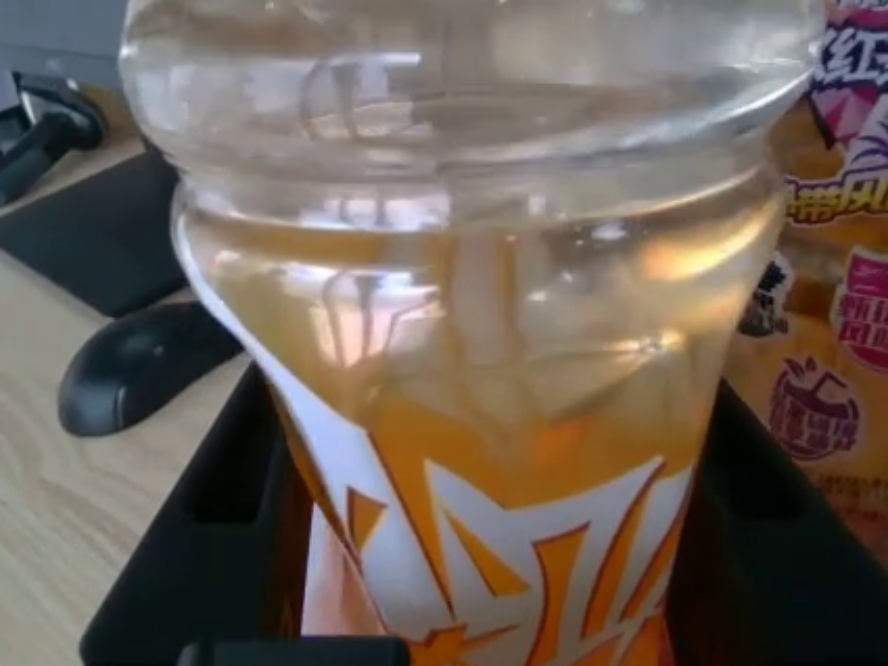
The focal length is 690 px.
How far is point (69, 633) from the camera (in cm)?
22.2
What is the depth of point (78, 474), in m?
0.283
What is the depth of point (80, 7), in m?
0.372
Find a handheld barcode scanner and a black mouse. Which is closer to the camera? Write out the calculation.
Handheld barcode scanner: at (803, 637), depth ~ 6.5 cm
Black mouse: at (143, 360), depth ~ 29.8 cm
Comparison: 6.5 < 29.8
Closer: handheld barcode scanner
